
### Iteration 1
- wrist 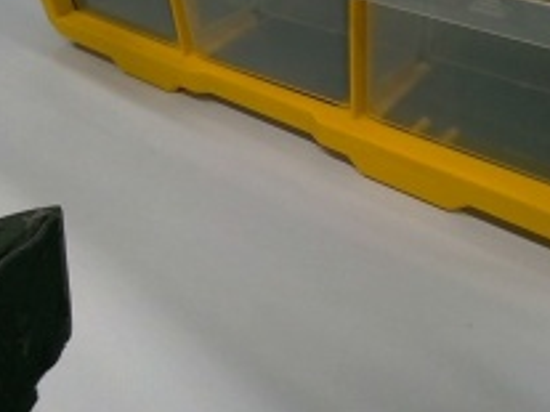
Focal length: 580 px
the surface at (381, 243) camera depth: 0.255 m.
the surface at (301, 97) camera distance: 0.302 m.
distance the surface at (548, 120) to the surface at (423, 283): 0.081 m.
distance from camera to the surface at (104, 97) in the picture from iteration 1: 0.367 m.
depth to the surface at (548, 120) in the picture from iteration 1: 0.220 m.

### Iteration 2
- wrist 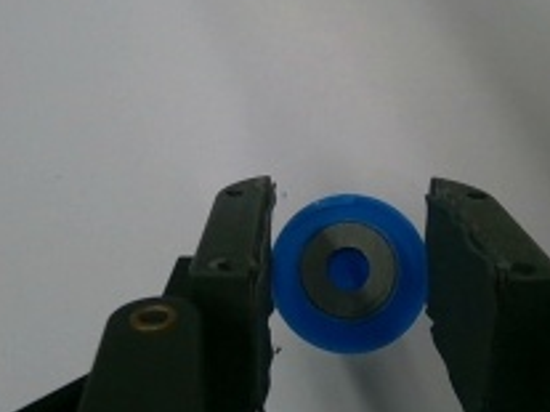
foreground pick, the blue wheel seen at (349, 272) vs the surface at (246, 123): The blue wheel seen at (349, 272).

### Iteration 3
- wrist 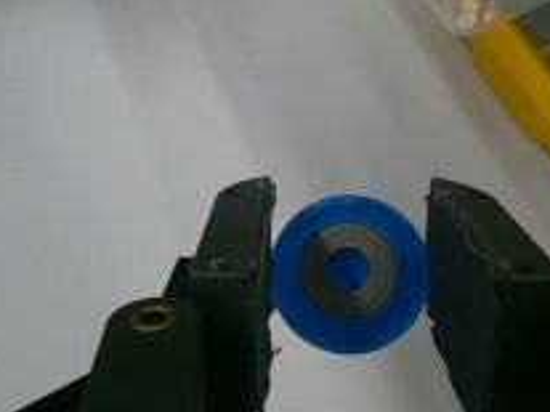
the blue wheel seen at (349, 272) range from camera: 0.088 m.
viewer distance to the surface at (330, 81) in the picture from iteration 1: 0.285 m.
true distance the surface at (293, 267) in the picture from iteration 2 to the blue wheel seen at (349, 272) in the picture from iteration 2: 0.009 m.

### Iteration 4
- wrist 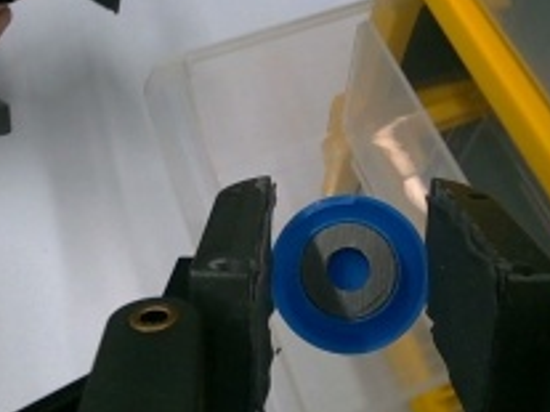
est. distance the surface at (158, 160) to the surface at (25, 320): 0.127 m.
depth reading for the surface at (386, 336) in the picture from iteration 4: 0.086 m.
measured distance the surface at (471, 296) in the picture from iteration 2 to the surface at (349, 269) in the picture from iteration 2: 0.019 m.
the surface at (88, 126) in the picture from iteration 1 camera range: 0.344 m.
